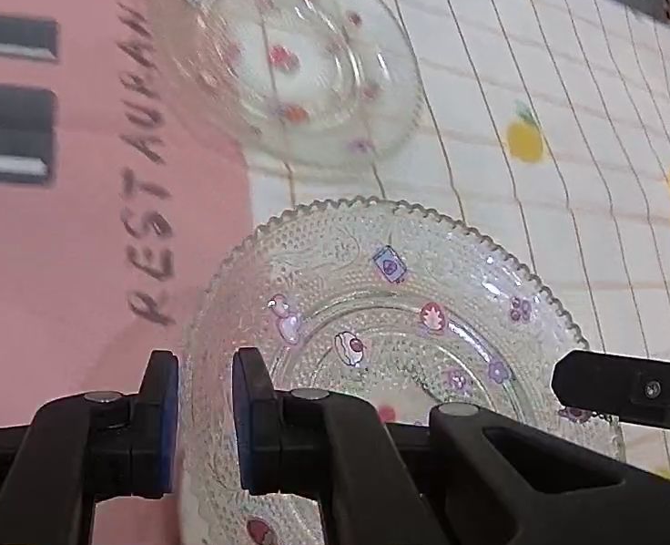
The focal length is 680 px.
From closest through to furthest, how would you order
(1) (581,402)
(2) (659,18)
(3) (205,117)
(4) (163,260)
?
(1) (581,402) < (4) (163,260) < (3) (205,117) < (2) (659,18)

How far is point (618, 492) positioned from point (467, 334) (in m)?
0.14

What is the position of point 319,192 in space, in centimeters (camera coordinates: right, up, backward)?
(-0.7, 3.6, -30.7)

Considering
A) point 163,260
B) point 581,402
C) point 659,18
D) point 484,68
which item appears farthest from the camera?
point 659,18

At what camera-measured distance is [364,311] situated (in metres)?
0.21

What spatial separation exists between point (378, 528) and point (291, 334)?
0.12m

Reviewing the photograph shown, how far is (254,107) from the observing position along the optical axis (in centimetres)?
30.2

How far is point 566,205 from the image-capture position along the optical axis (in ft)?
1.35

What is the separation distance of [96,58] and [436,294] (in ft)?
0.57

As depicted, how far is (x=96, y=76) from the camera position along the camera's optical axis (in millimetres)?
265

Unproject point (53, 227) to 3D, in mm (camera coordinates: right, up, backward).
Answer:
(-102, 16, -232)

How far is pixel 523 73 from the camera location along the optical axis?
0.45 metres

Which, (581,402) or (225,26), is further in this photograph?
(225,26)

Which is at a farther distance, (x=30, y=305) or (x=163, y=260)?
(x=163, y=260)

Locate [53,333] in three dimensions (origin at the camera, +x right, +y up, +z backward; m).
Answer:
(-0.096, -0.022, -0.220)

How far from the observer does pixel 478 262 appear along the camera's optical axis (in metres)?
0.22

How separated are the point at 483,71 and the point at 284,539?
0.34 meters

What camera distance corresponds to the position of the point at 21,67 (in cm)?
24.6

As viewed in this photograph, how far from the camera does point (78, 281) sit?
0.23 m

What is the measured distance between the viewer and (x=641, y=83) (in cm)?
55.6

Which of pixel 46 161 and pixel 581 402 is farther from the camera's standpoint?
pixel 46 161

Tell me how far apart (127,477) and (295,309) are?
0.324ft

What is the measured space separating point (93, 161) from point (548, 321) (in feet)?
0.59
